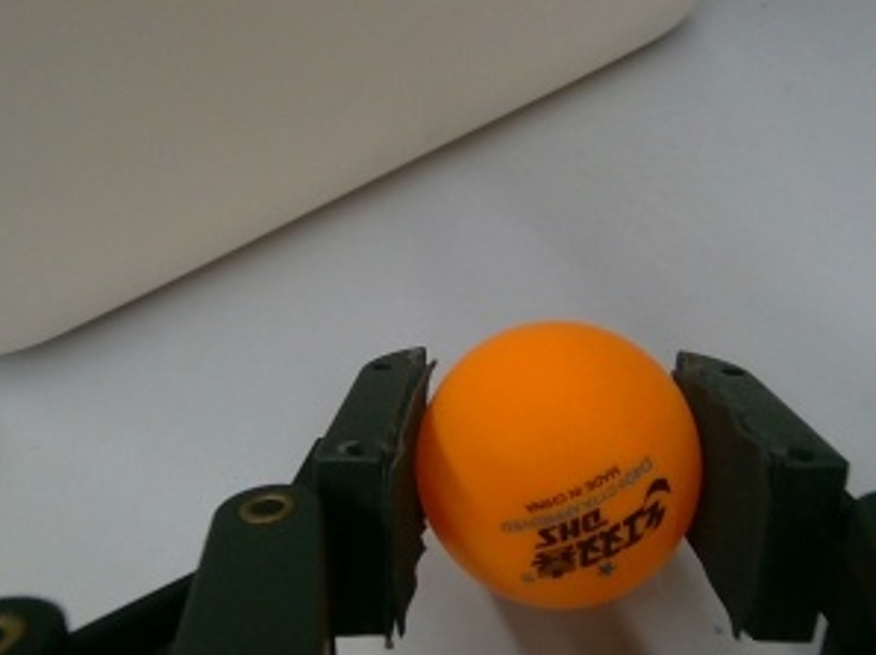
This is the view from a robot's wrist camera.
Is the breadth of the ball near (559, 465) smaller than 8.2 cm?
Yes.

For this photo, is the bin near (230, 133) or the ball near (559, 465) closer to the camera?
The ball.

